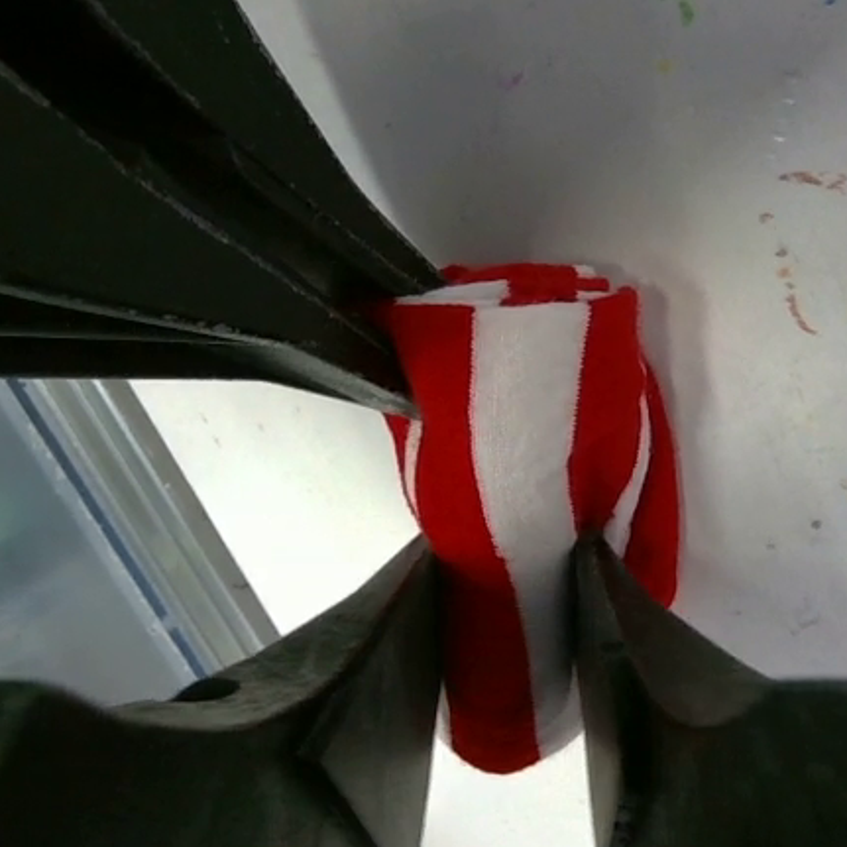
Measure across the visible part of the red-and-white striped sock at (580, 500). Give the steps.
True span ≈ 4.6 cm
Endpoints: (422, 532), (677, 481)
Apparent span = √((677 − 422)² + (532 − 481)²) = 260 px
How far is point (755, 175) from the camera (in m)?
0.108
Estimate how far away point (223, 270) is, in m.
0.085
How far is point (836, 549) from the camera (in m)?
0.128
